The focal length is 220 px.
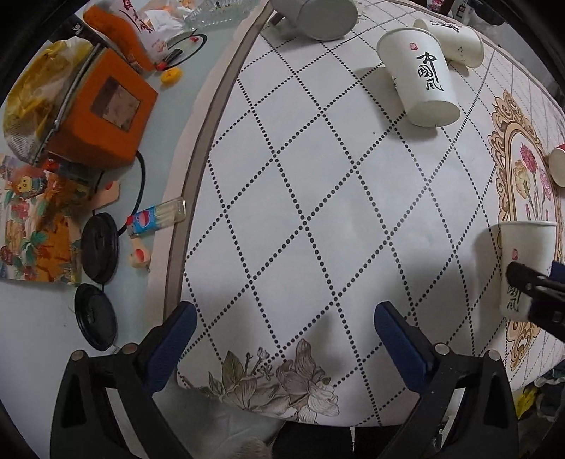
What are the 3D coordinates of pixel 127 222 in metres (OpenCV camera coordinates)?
(-0.175, -0.018, 0.196)

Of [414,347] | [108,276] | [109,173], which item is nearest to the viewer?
[414,347]

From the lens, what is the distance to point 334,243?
0.170 metres

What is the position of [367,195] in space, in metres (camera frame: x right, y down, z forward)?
(0.069, -0.036, 0.169)

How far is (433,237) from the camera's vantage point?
0.157 m

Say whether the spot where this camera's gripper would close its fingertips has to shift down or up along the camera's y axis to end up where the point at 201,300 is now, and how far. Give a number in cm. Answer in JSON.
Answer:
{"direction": "down", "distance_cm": 2.2}

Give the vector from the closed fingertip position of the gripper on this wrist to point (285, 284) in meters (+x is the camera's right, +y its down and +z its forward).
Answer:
(0.001, 0.002, 0.042)

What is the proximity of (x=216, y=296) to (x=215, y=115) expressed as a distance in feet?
0.609

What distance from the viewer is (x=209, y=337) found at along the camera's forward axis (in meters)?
0.179

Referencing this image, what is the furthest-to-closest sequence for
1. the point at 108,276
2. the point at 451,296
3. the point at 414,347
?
1. the point at 108,276
2. the point at 451,296
3. the point at 414,347

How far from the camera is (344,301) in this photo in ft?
0.540

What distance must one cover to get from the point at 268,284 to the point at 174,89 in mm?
288

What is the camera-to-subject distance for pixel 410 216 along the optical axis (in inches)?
6.36

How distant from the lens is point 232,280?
0.180 m

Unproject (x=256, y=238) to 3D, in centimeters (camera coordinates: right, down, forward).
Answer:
(-2.3, 0.0, 18.0)

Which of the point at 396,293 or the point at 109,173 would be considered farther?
the point at 109,173

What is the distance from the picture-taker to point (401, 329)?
0.260ft

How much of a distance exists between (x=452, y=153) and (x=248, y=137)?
20.8 cm

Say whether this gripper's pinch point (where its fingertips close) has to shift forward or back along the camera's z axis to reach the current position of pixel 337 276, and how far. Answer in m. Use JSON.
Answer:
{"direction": "forward", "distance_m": 0.037}

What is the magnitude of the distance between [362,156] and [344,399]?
0.222 metres

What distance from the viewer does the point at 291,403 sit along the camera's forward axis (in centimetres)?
16.1

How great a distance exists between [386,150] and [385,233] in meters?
0.077

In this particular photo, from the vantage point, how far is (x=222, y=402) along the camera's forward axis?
0.171 m

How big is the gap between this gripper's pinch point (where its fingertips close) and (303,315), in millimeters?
50

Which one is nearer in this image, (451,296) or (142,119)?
(451,296)

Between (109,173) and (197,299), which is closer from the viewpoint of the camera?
(197,299)

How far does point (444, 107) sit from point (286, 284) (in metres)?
0.210
